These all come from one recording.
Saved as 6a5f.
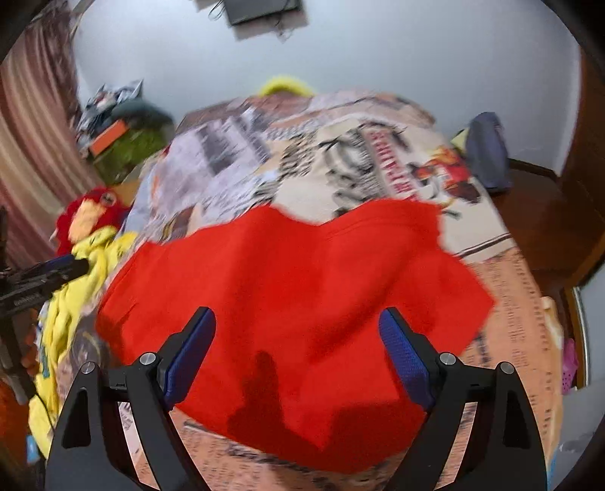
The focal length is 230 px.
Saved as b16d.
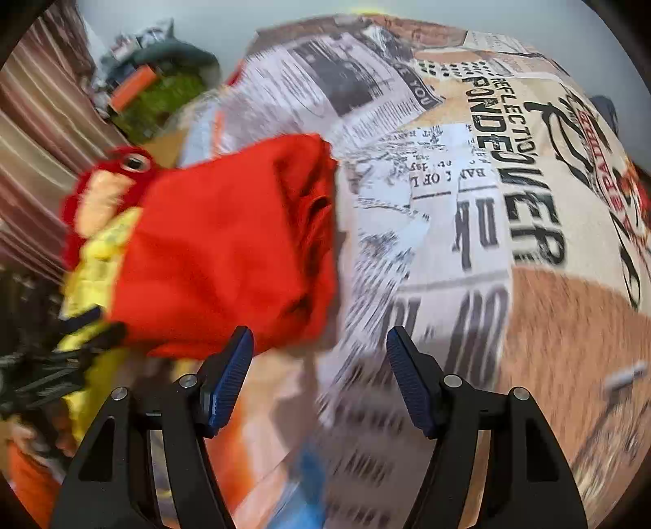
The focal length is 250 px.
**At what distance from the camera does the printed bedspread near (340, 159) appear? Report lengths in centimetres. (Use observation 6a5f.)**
38

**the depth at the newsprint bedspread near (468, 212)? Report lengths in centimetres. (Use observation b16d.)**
14

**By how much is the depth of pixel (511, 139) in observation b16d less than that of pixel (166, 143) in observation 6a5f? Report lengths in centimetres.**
128

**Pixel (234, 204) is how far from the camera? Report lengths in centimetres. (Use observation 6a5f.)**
35

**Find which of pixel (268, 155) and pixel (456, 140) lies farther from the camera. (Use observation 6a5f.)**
pixel (456, 140)

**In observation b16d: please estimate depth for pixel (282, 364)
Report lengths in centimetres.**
17

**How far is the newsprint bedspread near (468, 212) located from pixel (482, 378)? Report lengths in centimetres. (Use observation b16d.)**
11

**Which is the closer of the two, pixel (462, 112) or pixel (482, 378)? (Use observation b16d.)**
pixel (482, 378)

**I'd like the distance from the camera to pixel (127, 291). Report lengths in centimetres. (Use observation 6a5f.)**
28

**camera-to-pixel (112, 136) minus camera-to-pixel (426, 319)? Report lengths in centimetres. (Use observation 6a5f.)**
80

